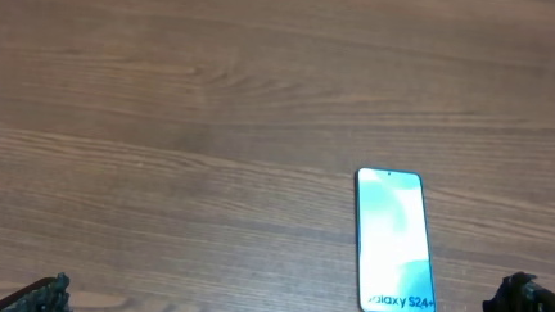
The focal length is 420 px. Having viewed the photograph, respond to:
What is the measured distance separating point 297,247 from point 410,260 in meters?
0.117

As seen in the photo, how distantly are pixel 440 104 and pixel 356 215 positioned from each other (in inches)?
8.03

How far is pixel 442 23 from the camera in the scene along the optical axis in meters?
0.623

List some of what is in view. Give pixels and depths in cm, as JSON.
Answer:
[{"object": "phone", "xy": [393, 242], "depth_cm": 44.0}]

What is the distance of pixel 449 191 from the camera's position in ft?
1.593

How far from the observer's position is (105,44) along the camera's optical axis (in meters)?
0.527

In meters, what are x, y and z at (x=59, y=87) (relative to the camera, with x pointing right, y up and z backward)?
(-0.258, 0.081, -0.487)

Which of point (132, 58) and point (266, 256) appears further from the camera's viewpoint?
point (132, 58)

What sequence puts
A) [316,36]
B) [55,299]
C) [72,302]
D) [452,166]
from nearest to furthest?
[55,299], [72,302], [452,166], [316,36]

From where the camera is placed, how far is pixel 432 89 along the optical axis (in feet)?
1.832

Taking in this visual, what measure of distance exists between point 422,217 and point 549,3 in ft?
1.565

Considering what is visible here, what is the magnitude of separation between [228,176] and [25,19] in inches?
13.59

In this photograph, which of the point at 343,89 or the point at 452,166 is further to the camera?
the point at 343,89

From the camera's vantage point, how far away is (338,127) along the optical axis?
0.509m

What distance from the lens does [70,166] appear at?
1.448ft

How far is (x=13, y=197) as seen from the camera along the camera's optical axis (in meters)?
0.418

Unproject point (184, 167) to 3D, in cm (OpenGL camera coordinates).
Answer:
(-10.2, -1.3, -45.7)

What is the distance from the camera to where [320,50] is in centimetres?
56.6
